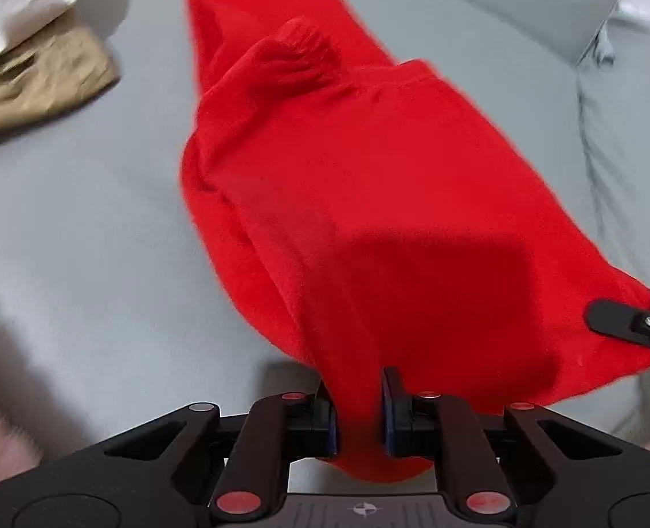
The grey sofa at 74,218 — depth in mm?
183

I want to know how far the spot at 563,118 is from the camera. Measure in mm.
384

How far are the spot at 47,426 and the grey sofa at 74,218 from each other in mm?
98

Quick one: depth of the spot at 598,15 in mm?
457

Estimate the distance between the camera and the spot at 286,509. Measure in mm.
58

What's the camera's distance to the spot at 583,216 in mm?
321

What distance is there between the spot at 563,118 and the spot at 286,509 in mm?
459

How far off is the spot at 147,382 from the spot at 489,89 in mm?
360

